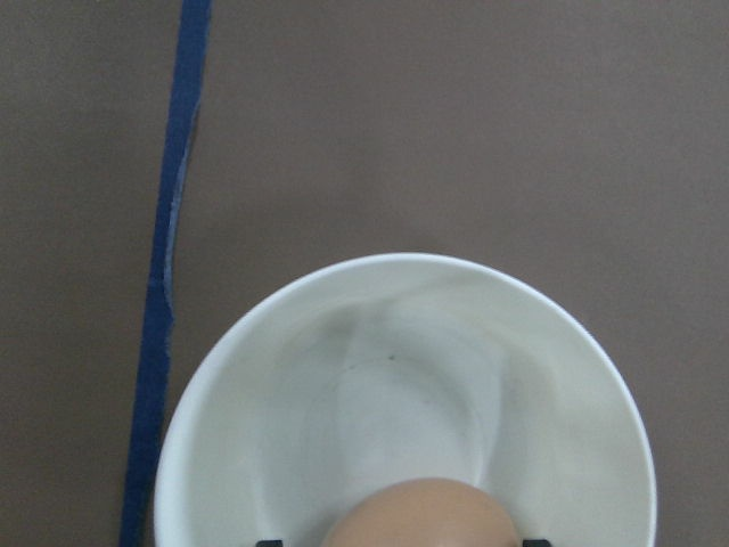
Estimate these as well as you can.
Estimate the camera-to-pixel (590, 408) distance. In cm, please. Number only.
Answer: 15.7
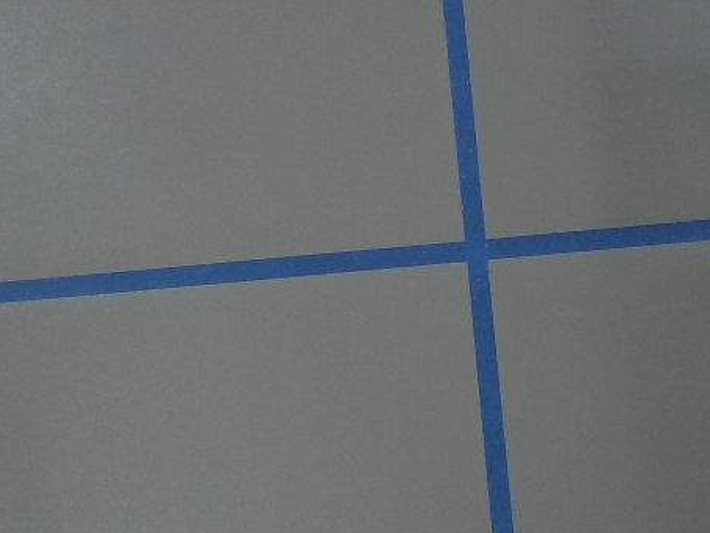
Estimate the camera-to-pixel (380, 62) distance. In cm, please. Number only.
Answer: 34.9
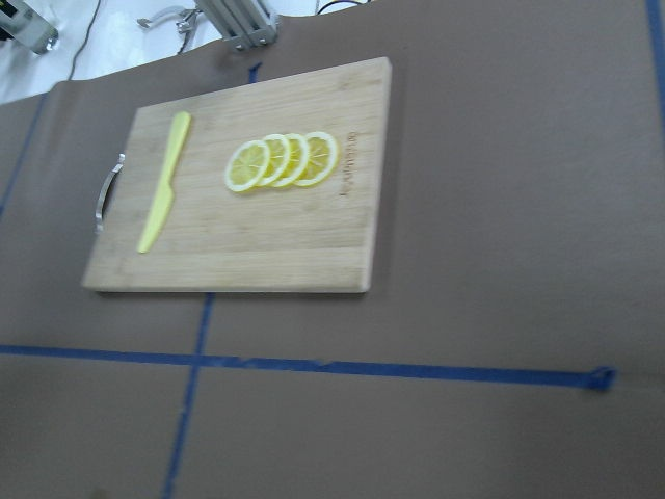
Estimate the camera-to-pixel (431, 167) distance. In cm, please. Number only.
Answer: 42.8
